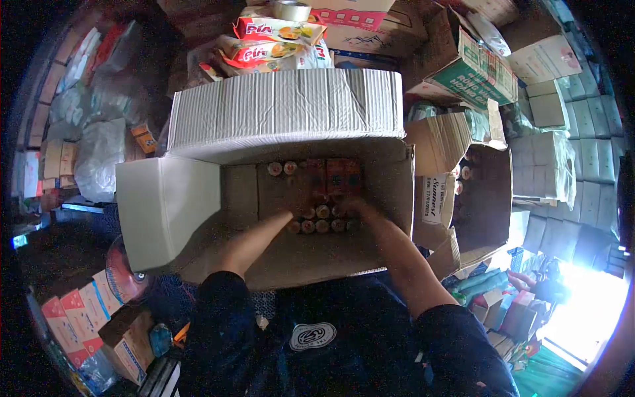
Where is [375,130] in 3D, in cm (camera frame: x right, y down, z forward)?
(10.0, -13.3, 35.6)

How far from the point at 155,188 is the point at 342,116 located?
0.391 metres

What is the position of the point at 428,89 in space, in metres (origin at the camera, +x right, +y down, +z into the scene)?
(0.457, -0.477, 0.691)

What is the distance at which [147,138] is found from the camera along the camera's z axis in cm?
102.3

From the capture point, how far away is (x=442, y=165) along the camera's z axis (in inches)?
17.00

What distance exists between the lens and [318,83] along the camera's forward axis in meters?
0.325

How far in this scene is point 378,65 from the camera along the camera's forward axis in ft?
2.351

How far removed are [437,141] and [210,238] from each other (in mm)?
600

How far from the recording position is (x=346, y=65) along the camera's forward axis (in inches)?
27.88

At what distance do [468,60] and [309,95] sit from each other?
1.949ft

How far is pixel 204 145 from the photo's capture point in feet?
1.052

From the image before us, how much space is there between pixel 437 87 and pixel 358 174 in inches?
21.14

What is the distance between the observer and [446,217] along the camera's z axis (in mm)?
444

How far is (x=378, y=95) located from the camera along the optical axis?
0.336 m

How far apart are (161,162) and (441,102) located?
1072mm

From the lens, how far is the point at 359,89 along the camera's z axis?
331mm

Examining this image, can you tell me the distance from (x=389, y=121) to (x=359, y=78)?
0.333 ft

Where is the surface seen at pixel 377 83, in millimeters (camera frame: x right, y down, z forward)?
(104, -221, 327)
